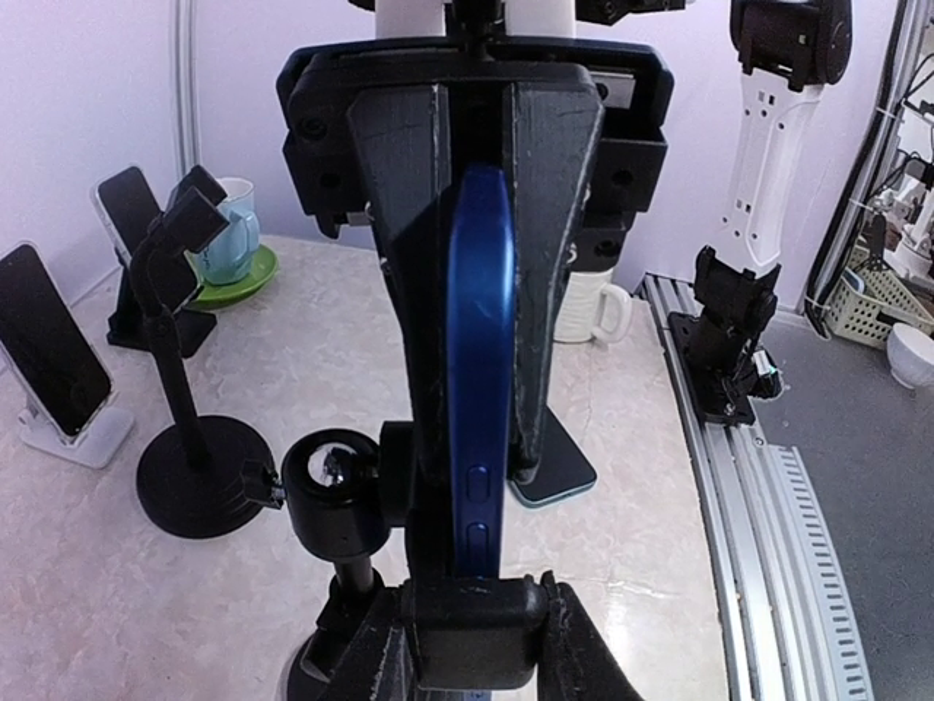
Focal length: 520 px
1. Looking down from my wrist, is the white holder at 105,434 off to my left? (yes/no)
Yes
2. How far forward, along the gripper's axis, is the white holder at 105,434 from the tips of the jaws in mm? Roughly is fine.
Around 231 mm
3. In the approach direction, what's the distance between the fingertips and the phone at 66,380 in mm? Roughly is fine.
Around 214 mm
4. Relative to my fingertips, how far to the side is the phone at 66,380 in mm? Roughly is fine.
Left 313 mm
